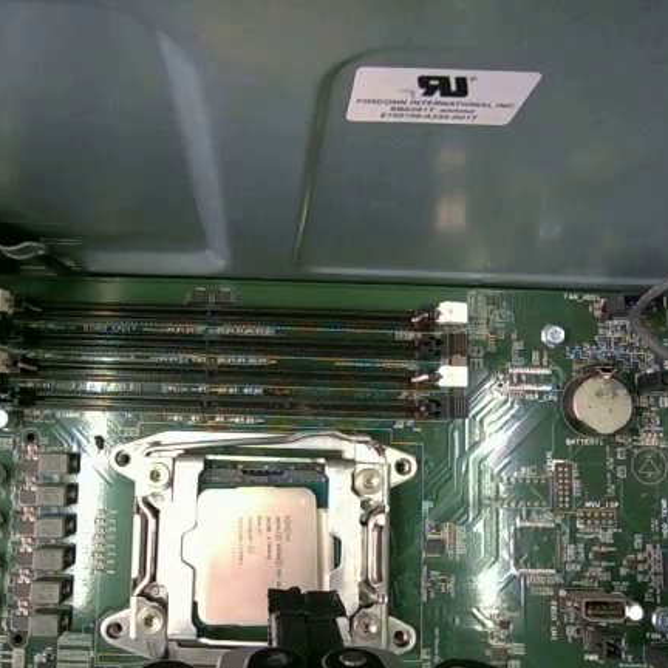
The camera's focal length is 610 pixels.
What is the depth value of the green motherboard? Use a full sentence. Seen from the camera, the green motherboard lies at a depth of 205 mm.
Along the viewing direction, how far away is the coin battery? Use a full sentence. The estimated depth of the coin battery from the camera is 203 mm.
depth of the cpu cover
Use a full sentence. The cpu cover lies at roughly 198 mm from the camera.
will need to grip the coin battery, how wide is it
Use a full sentence. From the image, the width of the coin battery is estimated at 23 mm.
